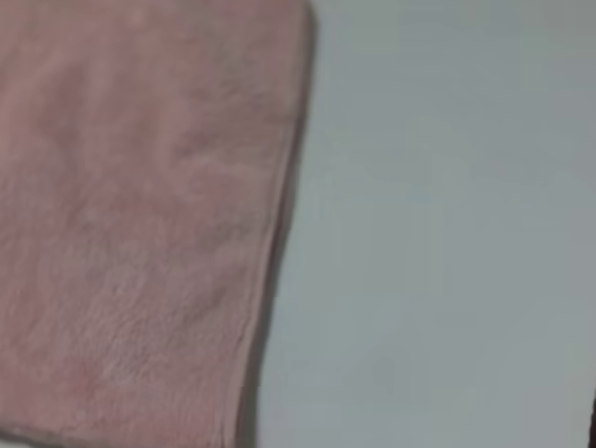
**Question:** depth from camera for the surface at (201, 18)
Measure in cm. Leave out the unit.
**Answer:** 51.6

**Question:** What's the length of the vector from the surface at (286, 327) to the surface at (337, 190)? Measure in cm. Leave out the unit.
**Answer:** 8.6

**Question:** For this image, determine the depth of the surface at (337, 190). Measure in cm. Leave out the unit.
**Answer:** 47.8

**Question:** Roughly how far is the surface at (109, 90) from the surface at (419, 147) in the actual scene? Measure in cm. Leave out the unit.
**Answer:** 18.3

